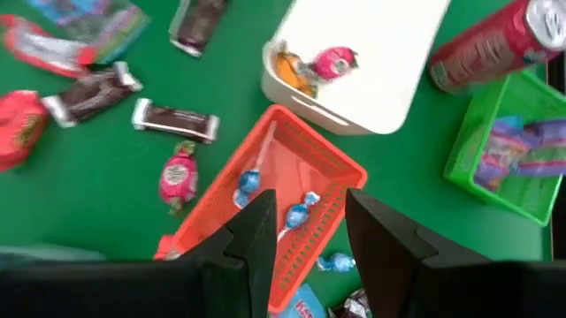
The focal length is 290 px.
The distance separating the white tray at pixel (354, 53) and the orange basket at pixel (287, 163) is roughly 14.4 centimeters.
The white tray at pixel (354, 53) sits 32.0 centimeters from the camera.
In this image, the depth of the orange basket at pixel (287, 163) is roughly 31.2 centimeters.
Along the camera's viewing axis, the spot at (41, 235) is 26.1 centimeters out.
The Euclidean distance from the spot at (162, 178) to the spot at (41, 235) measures 11.9 centimeters.
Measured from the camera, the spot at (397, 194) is 34.2 centimeters away.
